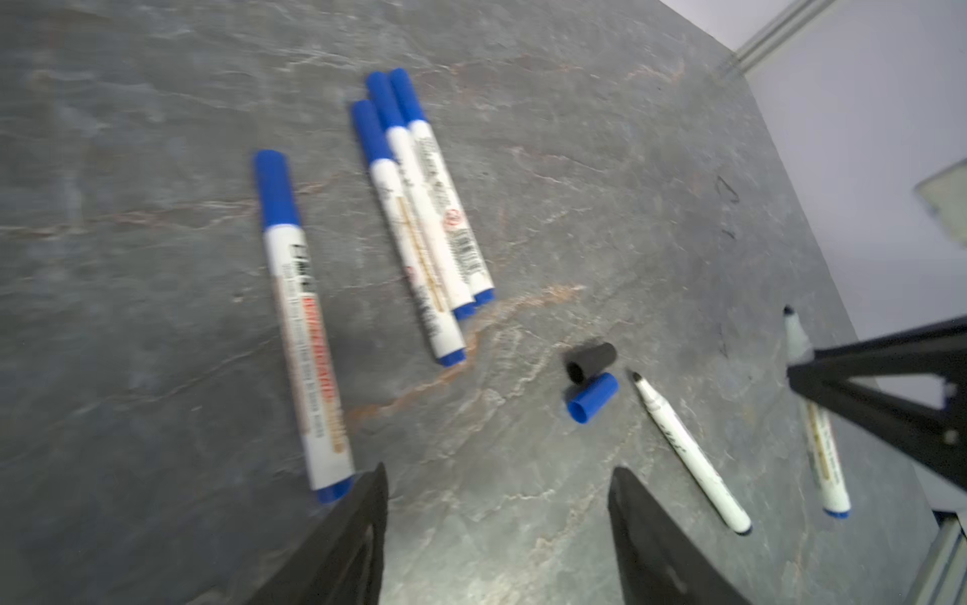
Should a hand pushing the blue cap at (593, 399) toward the gripper rest on its left side, camera's view?
No
On which side of the black cap at (591, 361), right or left as the camera sees it, should a brace go so it doesn't tip when the gripper pushes it sideways?
Right
